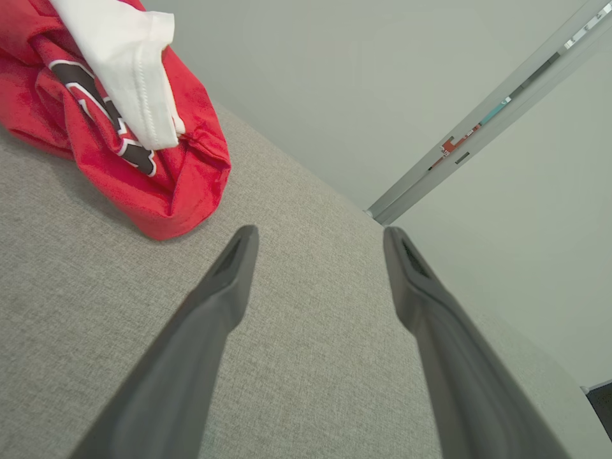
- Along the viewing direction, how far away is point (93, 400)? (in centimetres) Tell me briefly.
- Estimated at 15.2cm.
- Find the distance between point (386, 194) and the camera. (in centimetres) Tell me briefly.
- 76.3cm, roughly.
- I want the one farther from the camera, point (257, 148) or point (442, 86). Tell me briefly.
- Point (442, 86), I'd say.
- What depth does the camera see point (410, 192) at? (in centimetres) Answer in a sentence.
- That's 74.8cm.
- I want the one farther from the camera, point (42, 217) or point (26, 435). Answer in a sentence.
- I'd go with point (42, 217).
